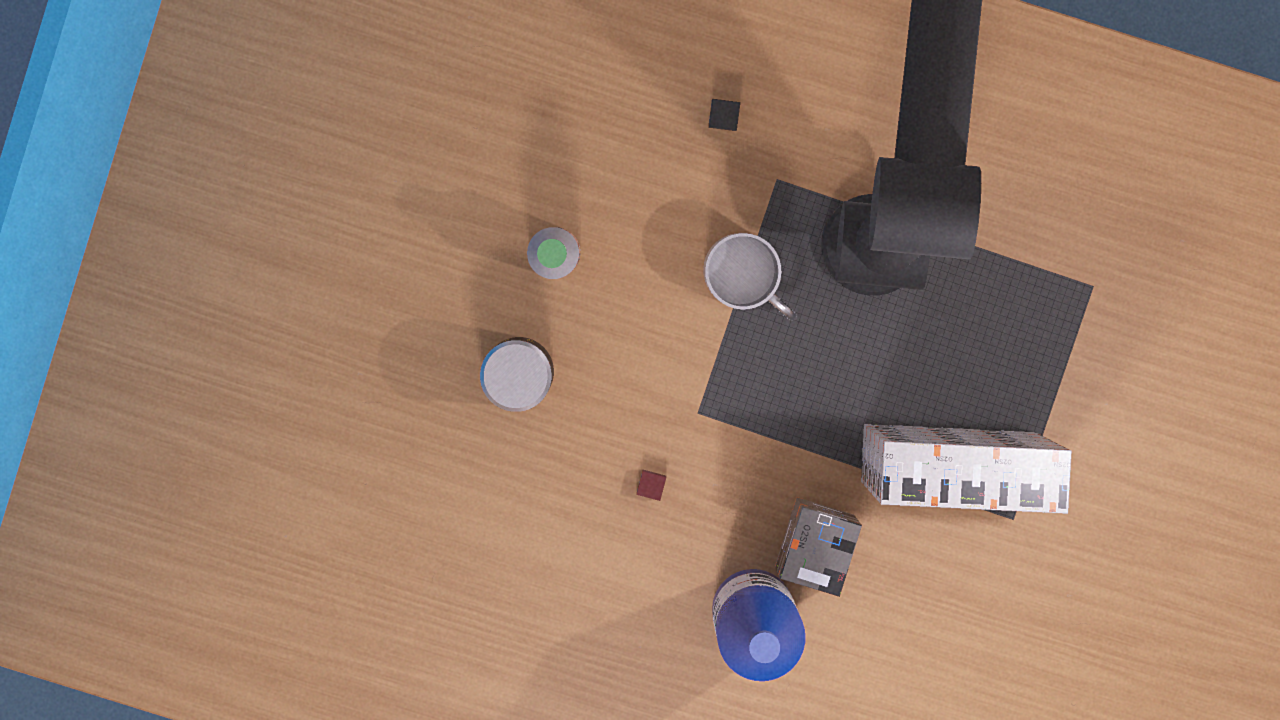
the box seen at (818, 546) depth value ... 3.3 metres
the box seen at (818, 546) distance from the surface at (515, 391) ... 0.4 metres
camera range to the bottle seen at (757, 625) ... 3.2 metres
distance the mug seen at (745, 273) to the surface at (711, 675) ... 0.4 metres
